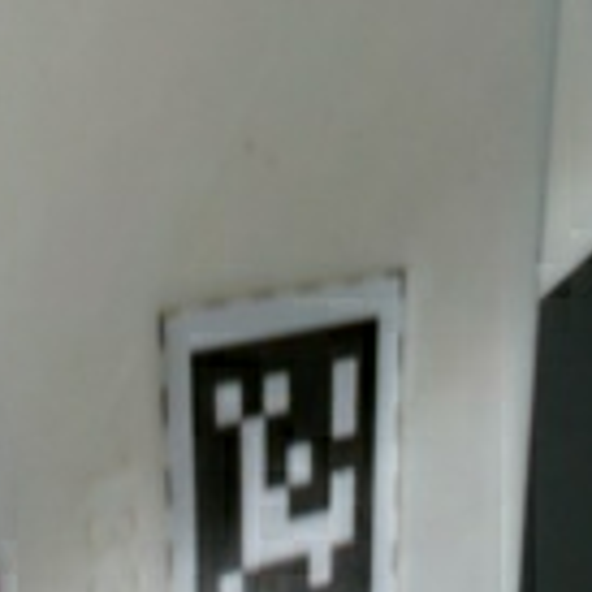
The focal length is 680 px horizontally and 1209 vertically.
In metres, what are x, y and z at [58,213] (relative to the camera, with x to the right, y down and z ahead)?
(-0.018, -0.004, 0.052)

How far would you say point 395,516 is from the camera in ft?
0.250

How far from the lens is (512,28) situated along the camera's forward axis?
0.068m

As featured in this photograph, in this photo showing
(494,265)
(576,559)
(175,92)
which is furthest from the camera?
(576,559)

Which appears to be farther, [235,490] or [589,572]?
[589,572]

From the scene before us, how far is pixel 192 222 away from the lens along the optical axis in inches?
2.14

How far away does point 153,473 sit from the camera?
0.221ft

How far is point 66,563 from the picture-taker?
0.204 ft

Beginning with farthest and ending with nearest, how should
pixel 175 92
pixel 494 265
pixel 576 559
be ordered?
pixel 576 559, pixel 494 265, pixel 175 92

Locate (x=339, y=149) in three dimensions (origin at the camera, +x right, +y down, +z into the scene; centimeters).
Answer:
(0.4, -0.8, 6.7)

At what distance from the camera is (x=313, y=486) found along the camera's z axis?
0.239 ft

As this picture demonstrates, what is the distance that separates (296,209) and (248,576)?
0.076ft

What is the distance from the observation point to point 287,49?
6.3 cm

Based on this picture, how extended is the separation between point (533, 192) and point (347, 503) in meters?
0.027

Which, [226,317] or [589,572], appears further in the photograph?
[589,572]

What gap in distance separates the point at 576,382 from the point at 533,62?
0.225m

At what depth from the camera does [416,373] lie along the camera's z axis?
73 mm

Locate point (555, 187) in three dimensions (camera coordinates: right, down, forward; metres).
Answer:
(0.041, -0.010, 0.108)

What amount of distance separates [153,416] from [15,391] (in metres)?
0.012

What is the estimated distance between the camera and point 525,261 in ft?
0.241
